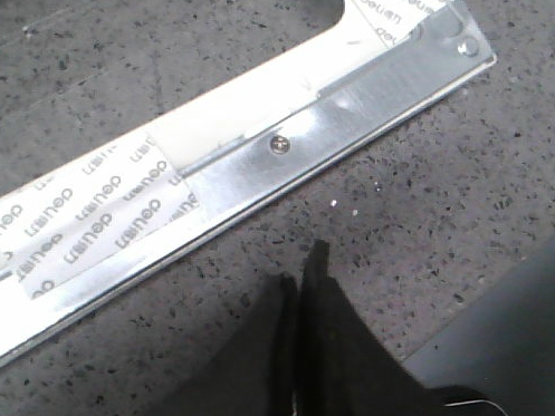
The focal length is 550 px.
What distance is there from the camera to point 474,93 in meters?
0.218

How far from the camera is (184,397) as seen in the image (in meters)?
0.073

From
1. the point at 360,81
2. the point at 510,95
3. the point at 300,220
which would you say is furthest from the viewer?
the point at 510,95

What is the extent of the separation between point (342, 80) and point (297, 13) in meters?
0.064

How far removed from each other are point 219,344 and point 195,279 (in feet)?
0.075

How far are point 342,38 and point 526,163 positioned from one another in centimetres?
9.0

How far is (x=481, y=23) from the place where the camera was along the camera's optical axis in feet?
0.752

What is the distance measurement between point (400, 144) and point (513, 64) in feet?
0.211

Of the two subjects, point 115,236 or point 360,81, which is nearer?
point 115,236

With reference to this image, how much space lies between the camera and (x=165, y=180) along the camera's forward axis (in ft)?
0.525

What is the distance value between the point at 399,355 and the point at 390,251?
0.036 m

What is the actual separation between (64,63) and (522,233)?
18.1cm

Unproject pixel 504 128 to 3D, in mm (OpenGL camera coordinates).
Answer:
(90, 32, -214)

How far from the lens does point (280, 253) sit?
0.191m

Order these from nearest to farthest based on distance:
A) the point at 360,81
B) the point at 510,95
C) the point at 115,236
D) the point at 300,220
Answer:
the point at 115,236, the point at 360,81, the point at 300,220, the point at 510,95

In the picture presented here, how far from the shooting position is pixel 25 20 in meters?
0.212

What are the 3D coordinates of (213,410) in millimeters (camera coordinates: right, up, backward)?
(-8, -25, -69)

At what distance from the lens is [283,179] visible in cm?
16.3

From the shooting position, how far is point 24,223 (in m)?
0.153

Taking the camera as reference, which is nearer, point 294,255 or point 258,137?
point 258,137

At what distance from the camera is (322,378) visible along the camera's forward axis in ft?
0.279

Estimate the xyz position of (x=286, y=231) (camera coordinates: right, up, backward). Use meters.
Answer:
(0.003, -0.008, -0.194)
